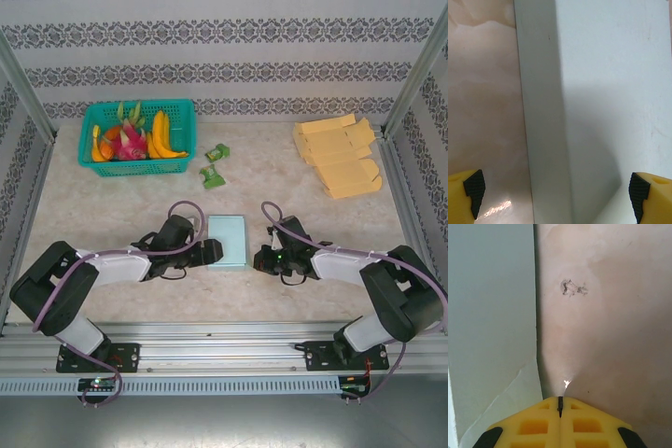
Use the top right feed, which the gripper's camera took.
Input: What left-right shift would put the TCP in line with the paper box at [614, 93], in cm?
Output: 3.0 to the right
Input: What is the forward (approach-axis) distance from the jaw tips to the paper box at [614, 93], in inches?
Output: 0.9
